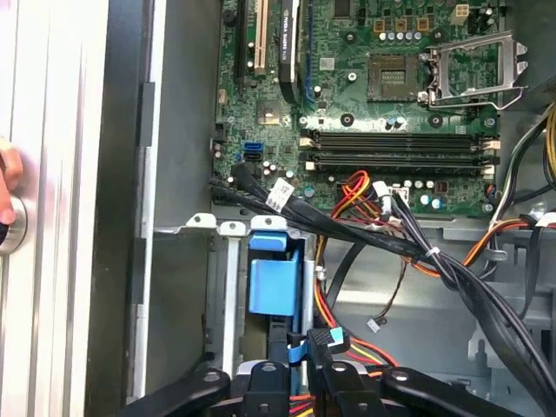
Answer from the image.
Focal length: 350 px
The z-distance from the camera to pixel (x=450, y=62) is 11.5 in.
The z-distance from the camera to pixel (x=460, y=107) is 11.4 in.
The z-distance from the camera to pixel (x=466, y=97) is 11.2 in.
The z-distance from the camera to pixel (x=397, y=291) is 12.2 in.
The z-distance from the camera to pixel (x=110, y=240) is 6.4 in.
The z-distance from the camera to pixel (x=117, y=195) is 6.4 in.
